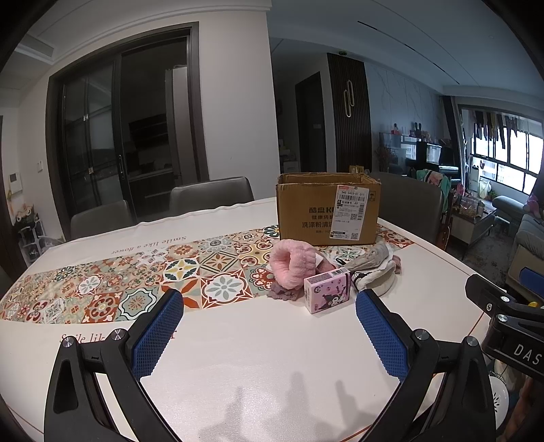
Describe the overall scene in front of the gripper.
A large white dining table with a colorful patterned tile-style runner fills most of the view, with a cardboard box and a small cluster of items on it. Dark chairs stand around the table, and tall dark-framed doors are set in the pale wall behind. On the right, the room extends to a window with clothes hanging near it.
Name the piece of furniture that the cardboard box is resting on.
The white dining table
The point near (327, 213) and the white tabletop near (258, 347): which one is nearer to the camera?
white tabletop
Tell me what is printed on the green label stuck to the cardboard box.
The label is white, with black printing.
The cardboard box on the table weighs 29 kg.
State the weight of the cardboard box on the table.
The cardboard box weighs 29 kg.
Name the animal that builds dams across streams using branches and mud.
The beaver
